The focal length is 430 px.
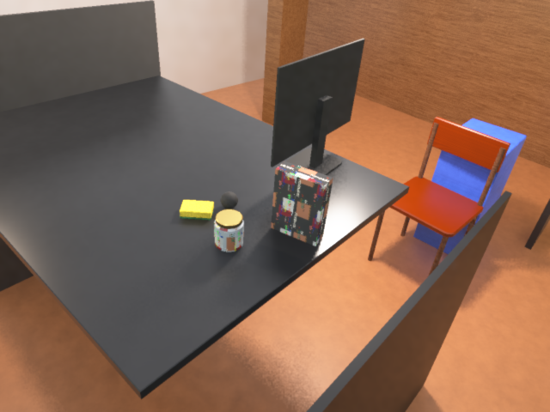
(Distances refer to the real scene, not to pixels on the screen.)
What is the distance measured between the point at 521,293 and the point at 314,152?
1.736m

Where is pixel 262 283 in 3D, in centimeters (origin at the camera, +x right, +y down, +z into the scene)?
(-3.3, 20.7, 113.2)

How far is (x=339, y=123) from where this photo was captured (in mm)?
1715

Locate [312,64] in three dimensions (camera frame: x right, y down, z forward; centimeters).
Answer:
(12.1, -45.7, 137.9)

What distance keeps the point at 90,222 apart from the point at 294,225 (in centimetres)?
61.8

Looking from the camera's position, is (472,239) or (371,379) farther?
(472,239)

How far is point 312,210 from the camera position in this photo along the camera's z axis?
1.213 metres

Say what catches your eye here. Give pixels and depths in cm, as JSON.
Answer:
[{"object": "sponge", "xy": [196, 209], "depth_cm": 133.4}, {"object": "box", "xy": [301, 202], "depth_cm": 122.0}, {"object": "ball", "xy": [229, 200], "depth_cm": 136.3}, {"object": "jar", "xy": [229, 230], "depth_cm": 117.6}]

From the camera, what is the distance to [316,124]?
154.5 centimetres

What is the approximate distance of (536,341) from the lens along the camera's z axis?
2.222m

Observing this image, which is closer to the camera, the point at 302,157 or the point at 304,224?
the point at 304,224

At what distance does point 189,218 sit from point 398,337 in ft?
2.345

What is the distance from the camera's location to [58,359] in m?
1.954

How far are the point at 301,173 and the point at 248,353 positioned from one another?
3.883 ft

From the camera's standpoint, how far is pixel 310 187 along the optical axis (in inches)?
46.32

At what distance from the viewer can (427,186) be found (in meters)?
2.539

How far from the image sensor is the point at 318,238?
1271 millimetres

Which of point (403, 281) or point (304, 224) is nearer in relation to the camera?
point (304, 224)
